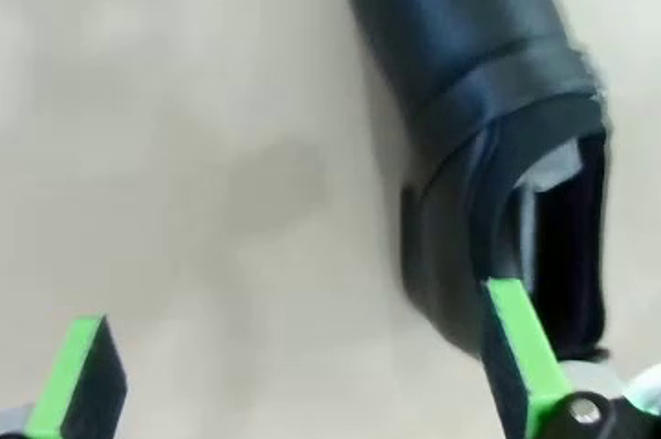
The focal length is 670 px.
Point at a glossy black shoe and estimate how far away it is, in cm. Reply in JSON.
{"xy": [498, 97], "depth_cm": 23.4}
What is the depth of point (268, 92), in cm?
28.3
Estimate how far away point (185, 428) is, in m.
0.292
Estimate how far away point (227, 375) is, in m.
0.295
